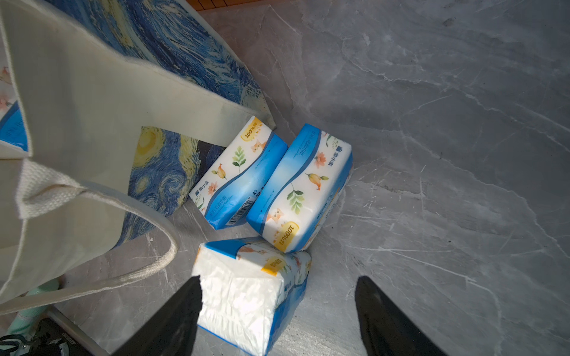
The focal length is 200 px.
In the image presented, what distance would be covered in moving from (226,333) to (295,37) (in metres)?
0.441

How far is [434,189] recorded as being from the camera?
0.841 feet

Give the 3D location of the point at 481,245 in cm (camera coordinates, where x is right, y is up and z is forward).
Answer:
(23.3, -7.6, 22.9)

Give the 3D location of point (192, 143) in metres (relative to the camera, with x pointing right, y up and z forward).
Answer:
(-0.109, 0.036, 0.253)

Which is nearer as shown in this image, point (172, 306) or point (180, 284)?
point (172, 306)

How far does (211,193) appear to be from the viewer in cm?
25.5

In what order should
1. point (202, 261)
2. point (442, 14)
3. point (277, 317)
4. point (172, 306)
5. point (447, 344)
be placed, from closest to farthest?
point (172, 306), point (277, 317), point (202, 261), point (447, 344), point (442, 14)

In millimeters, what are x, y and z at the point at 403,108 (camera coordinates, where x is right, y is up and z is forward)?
(182, 90, 292)

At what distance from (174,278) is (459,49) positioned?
56.2 centimetres

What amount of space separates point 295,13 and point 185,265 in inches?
19.57

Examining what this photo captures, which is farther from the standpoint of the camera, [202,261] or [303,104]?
[303,104]

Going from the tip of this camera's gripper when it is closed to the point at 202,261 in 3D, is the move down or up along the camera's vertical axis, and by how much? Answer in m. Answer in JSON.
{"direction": "down", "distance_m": 0.028}

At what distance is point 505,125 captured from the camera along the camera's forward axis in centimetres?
24.7

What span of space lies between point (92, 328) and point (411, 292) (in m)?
0.565

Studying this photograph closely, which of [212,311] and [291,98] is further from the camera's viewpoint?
[291,98]

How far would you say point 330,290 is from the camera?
269mm

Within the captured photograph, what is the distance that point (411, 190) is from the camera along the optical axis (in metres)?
0.264

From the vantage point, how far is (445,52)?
0.290 metres

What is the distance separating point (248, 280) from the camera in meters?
0.175

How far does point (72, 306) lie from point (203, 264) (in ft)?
1.524

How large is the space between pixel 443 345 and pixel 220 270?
0.257 metres

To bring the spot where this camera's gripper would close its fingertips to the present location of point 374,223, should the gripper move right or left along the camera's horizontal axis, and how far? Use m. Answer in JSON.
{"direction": "right", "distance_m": 0.128}

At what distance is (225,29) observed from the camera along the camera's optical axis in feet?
1.515

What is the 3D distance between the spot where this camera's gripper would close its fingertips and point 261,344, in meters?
0.103

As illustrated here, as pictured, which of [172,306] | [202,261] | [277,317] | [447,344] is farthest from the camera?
[447,344]

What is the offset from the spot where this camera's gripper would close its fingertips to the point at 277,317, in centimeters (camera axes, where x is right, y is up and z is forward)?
(-0.2, -6.1, 7.1)

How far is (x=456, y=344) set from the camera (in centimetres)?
21.7
